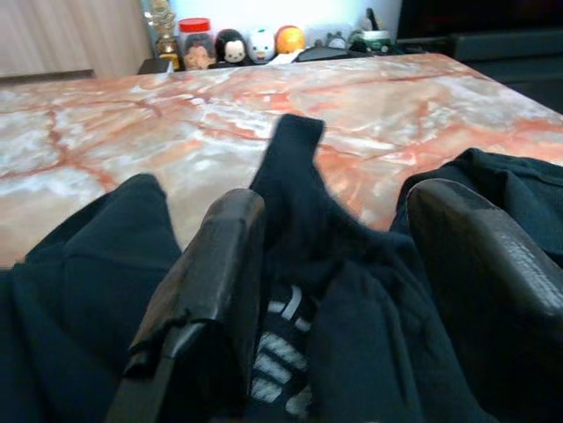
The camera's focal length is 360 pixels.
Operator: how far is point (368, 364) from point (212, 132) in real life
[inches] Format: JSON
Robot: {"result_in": 15}
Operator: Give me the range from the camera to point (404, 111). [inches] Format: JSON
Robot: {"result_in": 19}
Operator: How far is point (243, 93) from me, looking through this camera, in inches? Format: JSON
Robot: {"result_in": 22}
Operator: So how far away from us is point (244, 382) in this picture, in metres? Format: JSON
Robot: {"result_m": 0.07}
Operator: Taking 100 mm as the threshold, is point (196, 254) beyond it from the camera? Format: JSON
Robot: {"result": false}
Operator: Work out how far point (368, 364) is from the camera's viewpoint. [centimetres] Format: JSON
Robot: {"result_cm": 12}
